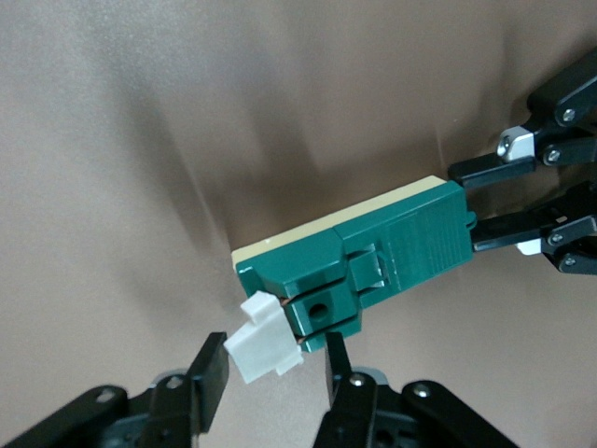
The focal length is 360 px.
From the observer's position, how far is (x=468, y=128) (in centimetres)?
19.5

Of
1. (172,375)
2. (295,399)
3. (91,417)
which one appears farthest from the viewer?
(295,399)

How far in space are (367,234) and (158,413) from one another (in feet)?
0.36

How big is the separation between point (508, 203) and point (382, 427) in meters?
0.17

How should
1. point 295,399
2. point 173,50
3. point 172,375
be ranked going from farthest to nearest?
point 295,399 > point 173,50 > point 172,375

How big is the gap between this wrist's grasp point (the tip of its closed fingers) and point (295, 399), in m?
0.09

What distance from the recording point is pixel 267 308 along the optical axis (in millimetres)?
148

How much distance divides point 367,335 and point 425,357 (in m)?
0.05

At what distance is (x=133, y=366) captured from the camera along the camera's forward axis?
19.9cm

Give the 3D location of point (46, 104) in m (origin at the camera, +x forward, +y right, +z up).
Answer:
(0.150, -0.107, 0.051)

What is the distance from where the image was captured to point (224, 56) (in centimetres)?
15.8

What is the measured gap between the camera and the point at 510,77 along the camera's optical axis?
191 mm

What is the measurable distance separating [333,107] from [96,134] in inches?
4.29

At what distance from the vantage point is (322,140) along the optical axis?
18.0 centimetres

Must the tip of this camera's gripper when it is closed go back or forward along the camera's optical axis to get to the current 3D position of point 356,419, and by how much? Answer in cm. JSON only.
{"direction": "back", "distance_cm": 7.2}

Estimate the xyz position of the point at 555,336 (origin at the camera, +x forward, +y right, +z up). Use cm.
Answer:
(26.9, 19.1, -8.3)

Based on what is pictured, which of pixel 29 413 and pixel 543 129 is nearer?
pixel 543 129

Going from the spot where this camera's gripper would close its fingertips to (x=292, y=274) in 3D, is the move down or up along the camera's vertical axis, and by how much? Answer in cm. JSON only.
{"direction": "up", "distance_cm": 3.9}

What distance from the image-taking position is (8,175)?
15.6cm

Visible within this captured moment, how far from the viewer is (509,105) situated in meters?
0.20

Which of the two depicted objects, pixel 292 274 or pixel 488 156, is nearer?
pixel 292 274

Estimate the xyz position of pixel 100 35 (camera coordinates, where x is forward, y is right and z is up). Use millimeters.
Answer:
(146, -82, 78)

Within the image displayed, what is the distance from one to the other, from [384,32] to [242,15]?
2.61 inches

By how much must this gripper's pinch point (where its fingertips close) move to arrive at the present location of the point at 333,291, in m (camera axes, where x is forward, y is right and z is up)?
(-0.006, 0.025, 0.031)

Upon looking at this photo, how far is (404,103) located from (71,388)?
23.4 centimetres

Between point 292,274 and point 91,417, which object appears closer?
point 91,417

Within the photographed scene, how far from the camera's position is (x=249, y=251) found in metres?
0.18
